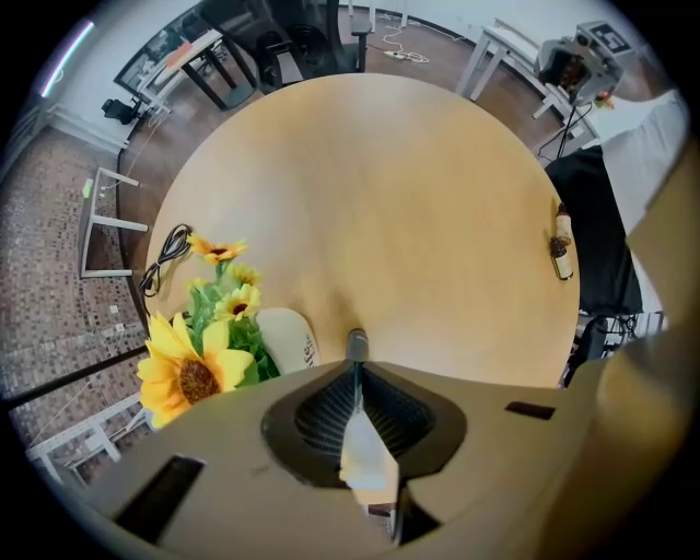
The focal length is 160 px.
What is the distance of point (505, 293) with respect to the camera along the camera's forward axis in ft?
0.637

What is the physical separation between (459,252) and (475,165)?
14.5 centimetres

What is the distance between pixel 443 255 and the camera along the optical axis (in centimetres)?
19.8

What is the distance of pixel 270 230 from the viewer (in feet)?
0.683

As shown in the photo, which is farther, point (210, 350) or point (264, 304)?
point (264, 304)

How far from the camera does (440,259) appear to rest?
0.652 ft

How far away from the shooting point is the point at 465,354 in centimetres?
19.9

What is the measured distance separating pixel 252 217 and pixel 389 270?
0.679 ft

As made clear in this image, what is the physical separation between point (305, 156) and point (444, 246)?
0.231m

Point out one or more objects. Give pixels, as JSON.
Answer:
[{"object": "slim bottle", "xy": [561, 260]}]

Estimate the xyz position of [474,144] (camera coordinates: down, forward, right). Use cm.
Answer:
(-21.2, 19.0, 19.5)

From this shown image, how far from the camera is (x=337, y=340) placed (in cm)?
20.6

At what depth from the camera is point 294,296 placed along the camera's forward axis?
208 mm

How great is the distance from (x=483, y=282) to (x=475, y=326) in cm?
6.3

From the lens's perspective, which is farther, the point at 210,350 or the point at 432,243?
the point at 432,243

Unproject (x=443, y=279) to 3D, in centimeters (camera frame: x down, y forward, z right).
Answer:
(0.6, 19.9, 11.6)

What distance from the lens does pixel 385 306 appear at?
0.666 ft

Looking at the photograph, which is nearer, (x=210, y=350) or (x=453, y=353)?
(x=210, y=350)
